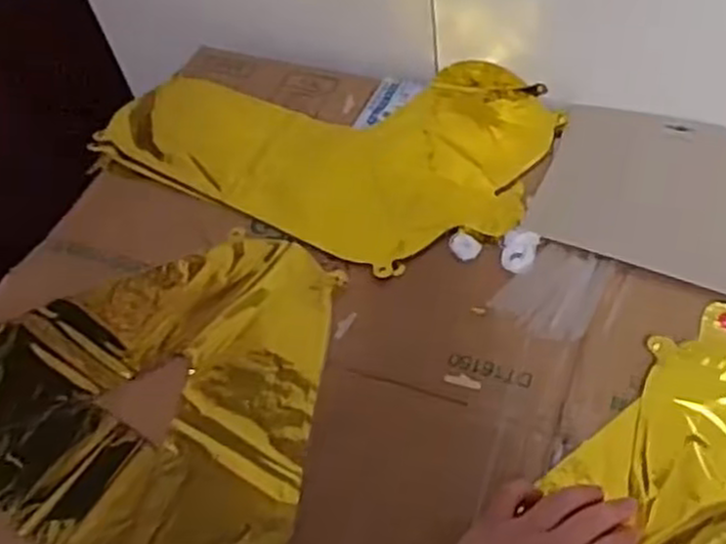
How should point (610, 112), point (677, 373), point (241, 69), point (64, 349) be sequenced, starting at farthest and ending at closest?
point (241, 69), point (610, 112), point (64, 349), point (677, 373)

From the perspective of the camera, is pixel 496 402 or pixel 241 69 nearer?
pixel 496 402

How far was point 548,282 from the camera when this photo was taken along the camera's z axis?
2.038ft

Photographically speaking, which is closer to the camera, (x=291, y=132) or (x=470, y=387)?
(x=470, y=387)

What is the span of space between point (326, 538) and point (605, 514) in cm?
18.2

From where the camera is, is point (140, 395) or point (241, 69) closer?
point (140, 395)

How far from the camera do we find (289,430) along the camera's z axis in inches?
22.66

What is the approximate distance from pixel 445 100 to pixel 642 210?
23.5 centimetres

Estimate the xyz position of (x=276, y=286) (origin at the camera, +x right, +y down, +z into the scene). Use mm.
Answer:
(-69, 12, 654)

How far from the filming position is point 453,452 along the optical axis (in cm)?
54.1

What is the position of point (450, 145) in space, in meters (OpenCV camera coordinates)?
(0.086, -0.121, 0.747)

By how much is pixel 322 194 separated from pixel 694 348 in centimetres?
34.2

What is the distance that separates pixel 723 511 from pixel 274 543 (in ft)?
0.982

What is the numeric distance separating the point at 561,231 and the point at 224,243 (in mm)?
287

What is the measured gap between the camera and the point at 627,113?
2.356 ft

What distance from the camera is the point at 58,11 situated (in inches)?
40.00

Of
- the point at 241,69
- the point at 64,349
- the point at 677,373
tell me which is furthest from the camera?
the point at 241,69

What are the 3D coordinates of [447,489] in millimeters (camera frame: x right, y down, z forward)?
(58, 147, 525)

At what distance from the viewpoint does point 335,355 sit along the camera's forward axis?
60.4 centimetres

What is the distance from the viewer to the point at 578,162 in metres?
0.690

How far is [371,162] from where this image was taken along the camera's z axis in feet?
2.435

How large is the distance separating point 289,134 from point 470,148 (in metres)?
0.177

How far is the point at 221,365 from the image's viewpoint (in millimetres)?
616
